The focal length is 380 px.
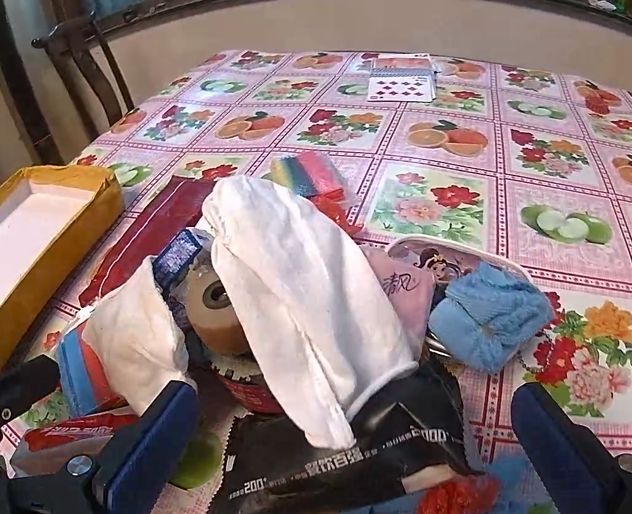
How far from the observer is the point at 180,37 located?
1372 millimetres

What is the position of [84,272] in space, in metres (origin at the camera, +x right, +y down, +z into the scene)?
(-0.224, 0.012, 0.315)

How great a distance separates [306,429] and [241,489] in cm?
5.6

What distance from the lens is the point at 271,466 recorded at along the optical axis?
143mm

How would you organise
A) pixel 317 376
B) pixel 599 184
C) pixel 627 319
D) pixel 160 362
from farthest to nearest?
pixel 599 184 > pixel 627 319 > pixel 160 362 > pixel 317 376

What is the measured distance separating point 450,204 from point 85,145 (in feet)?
6.872

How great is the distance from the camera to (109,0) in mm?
1507

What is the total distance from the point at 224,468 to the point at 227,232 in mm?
123

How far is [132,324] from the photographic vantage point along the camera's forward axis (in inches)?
6.44

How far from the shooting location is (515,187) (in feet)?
1.023

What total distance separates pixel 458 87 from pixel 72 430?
1.909 feet

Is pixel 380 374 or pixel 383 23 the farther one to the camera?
pixel 383 23

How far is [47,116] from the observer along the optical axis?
1.467 meters

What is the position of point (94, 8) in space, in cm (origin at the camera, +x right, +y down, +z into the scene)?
(-131.8, -143.1, 154.8)

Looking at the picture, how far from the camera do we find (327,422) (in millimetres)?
122

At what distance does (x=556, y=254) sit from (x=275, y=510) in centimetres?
25.8

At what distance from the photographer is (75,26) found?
990 millimetres

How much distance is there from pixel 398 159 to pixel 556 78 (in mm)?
397

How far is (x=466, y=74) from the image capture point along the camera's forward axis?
1.689 feet

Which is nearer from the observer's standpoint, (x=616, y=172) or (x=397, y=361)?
(x=397, y=361)

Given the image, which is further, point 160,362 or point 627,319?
point 627,319

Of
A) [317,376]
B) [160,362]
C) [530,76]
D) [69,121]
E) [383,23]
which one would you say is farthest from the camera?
[69,121]

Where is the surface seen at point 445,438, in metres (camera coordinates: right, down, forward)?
(0.049, 0.069, 0.126)
